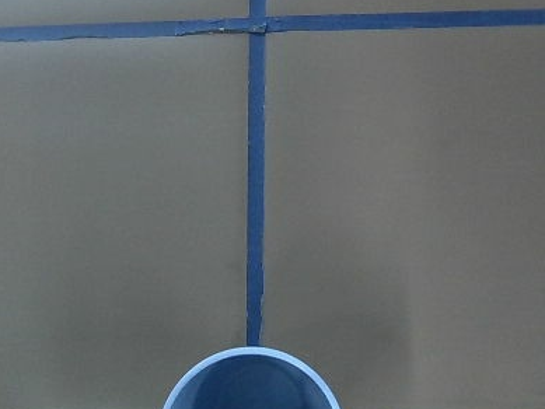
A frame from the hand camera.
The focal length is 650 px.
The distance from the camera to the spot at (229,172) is 39 centimetres.
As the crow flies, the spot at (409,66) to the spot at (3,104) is 25 centimetres.
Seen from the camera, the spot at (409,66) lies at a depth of 40 centimetres.
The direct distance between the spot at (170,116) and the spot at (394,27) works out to 15 centimetres.
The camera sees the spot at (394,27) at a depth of 40 centimetres.
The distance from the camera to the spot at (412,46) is 40 centimetres.
